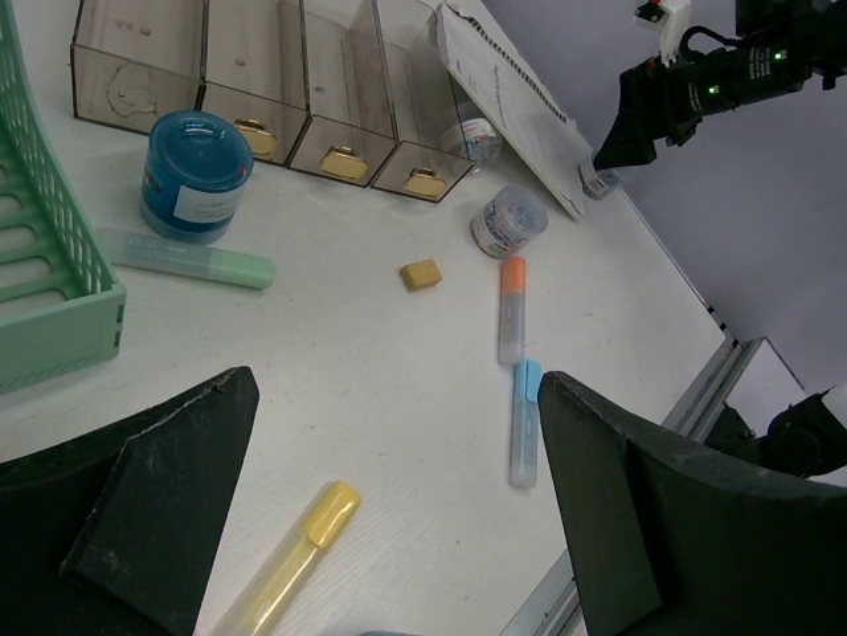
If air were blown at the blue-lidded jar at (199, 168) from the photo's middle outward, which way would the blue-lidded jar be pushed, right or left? left
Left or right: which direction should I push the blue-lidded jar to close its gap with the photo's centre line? right
